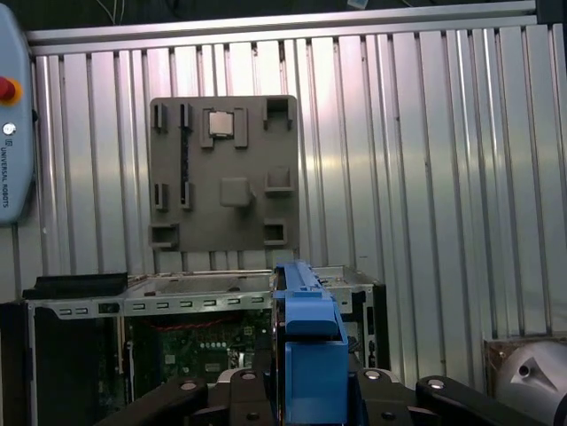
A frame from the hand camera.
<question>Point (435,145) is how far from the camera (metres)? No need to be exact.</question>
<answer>about 0.51 m</answer>
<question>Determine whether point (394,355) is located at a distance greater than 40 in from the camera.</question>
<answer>no</answer>
